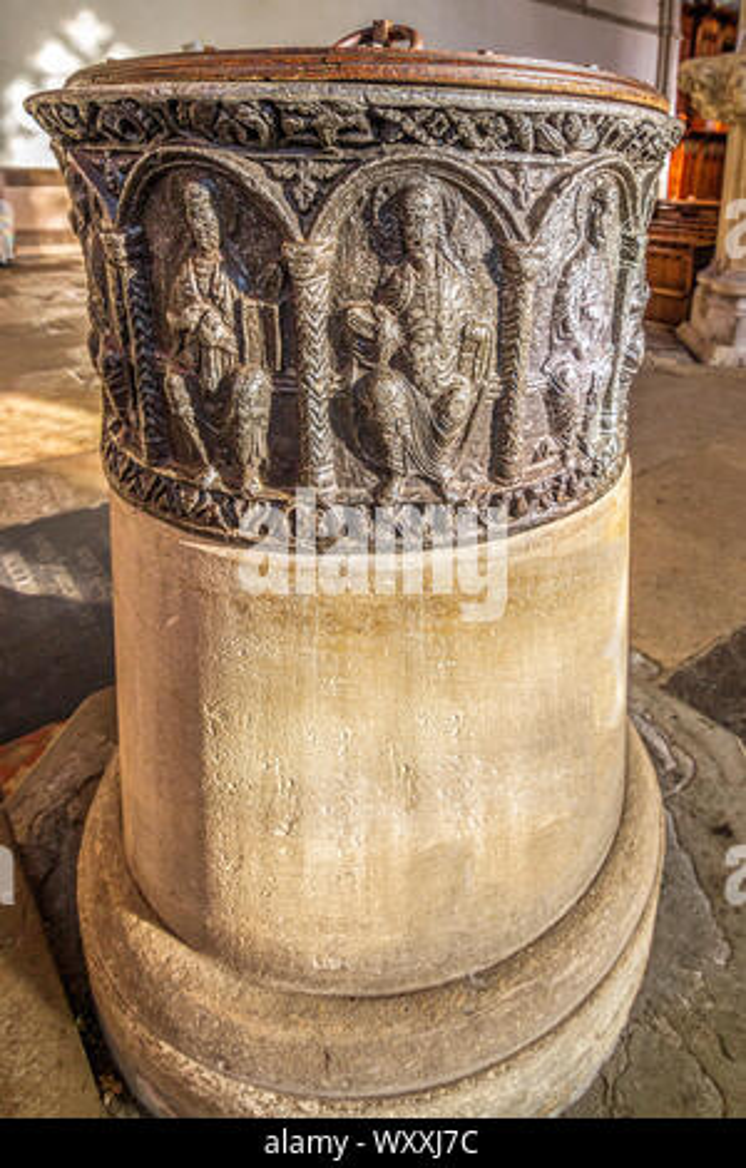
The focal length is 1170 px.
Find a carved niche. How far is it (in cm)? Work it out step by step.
Pixel: (414, 339)
Edge pixels: (409, 495), (416, 170)
Size in pixels = sqrt((416 - 409)^2 + (495 - 170)^2) = 325 px
Real size ≈ 29.5 cm
Distance = focal length * real size / size in pixels = 1170 * 29.5 / 325 = 106.2 cm
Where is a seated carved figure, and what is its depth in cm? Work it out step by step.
Pixel: (421, 349)
Edge pixels: (394, 498), (423, 180)
Size in pixels = sqrt((423 - 394)^2 + (498 - 180)^2) = 319 px
Real size ≈ 29.1 cm
Distance = focal length * real size / size in pixels = 1170 * 29.1 / 319 = 106.7 cm
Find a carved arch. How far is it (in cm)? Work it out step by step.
Pixel: (433, 170)
Edge pixels: (331, 192), (506, 200)
Size in pixels = sqrt((506 - 331)^2 + (200 - 192)^2) = 175 px
Real size ≈ 15.0 cm
Distance = focal length * real size / size in pixels = 1170 * 15.0 / 175 = 100.3 cm
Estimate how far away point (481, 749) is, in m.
1.227
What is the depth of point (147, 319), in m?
1.117
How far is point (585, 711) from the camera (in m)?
1.313
